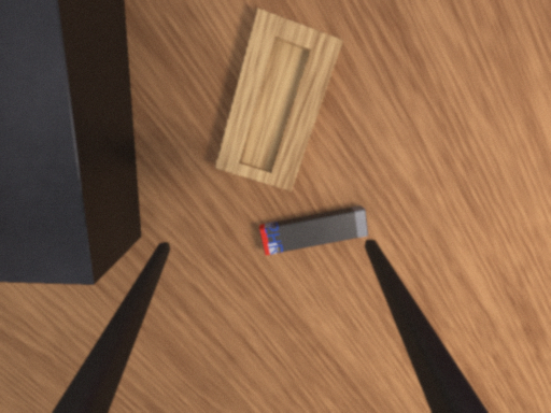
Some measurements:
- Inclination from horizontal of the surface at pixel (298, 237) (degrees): 0
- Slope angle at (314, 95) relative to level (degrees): 0
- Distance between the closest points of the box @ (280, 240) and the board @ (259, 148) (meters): 0.03
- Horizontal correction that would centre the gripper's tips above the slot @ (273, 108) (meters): 0.06
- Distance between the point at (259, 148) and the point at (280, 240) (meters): 0.08
